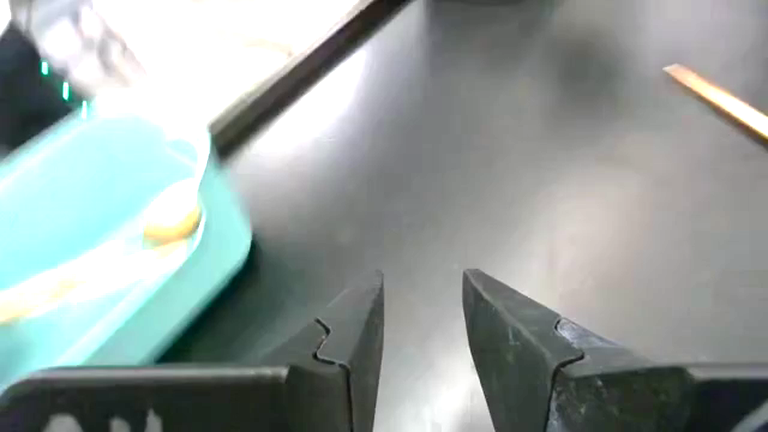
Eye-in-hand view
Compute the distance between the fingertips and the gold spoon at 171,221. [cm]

Close to 23.7 cm.

